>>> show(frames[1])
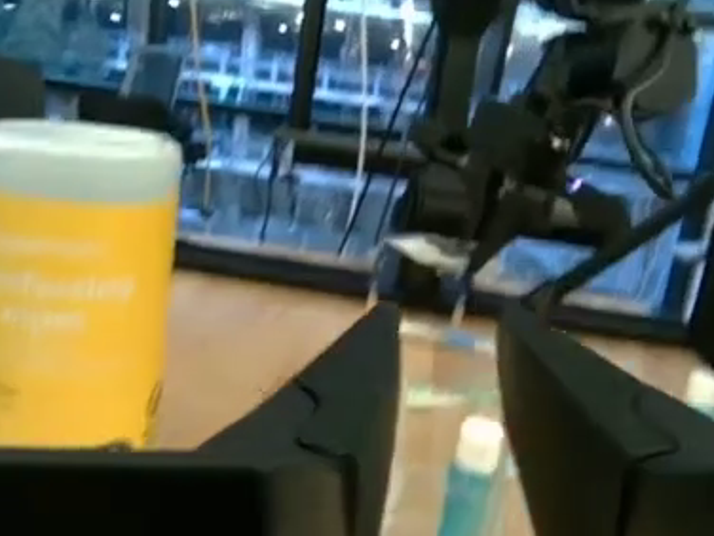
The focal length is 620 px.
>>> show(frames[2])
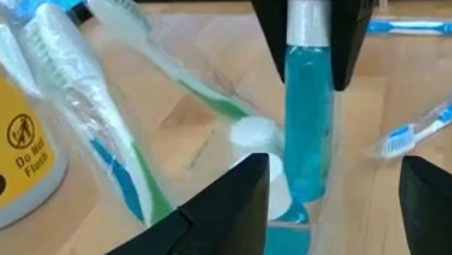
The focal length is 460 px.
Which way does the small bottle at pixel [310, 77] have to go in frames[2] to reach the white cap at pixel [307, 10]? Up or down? up
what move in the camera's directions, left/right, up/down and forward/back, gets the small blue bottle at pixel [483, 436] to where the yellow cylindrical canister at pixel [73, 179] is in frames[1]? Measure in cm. left: 20.5 centimetres, then up: 13.3 centimetres, then back: 2.1 centimetres
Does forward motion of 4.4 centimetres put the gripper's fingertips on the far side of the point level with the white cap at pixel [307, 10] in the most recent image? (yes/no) no
